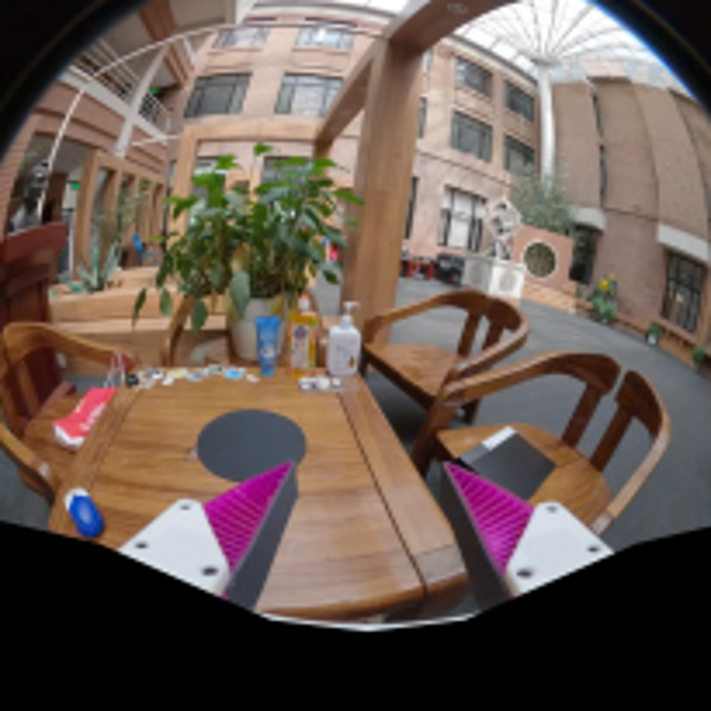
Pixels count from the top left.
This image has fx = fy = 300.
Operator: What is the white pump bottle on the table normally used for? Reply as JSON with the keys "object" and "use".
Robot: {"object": "white pump bottle", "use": "dispensing a liquid such as soap or lotion"}
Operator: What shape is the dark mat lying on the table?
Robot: Round and flat
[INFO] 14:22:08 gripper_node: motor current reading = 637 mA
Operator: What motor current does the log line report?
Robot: 637 mA
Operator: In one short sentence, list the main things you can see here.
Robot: There is a wooden table with bottles and a leafy plant, several wooden chairs, and a two-fingered gripper in a large courtyard with a glass roof.
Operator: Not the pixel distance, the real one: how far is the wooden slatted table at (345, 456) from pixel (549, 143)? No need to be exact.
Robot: Approximately 34 ft
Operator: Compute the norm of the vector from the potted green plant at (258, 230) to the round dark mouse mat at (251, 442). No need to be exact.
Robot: Approximately 3 ft
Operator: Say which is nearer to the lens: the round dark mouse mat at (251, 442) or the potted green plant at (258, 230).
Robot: The round dark mouse mat
